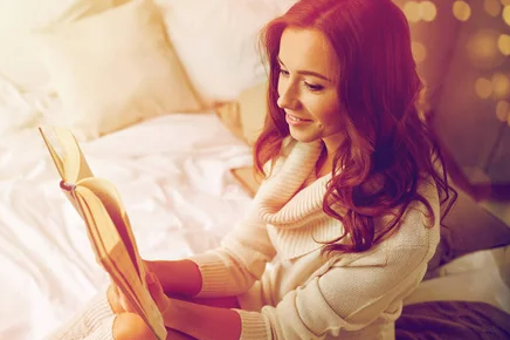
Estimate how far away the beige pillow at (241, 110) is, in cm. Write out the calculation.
Edge pixels: (252, 86), (252, 146)
True span ≈ 17.8 cm
Span in pixels = 146 − 86 = 60 px
Focal length ≈ 530 px
Depth = focal length × true span ÷ span in pixels = 530 × 17.8 ÷ 60 = 157.2 cm
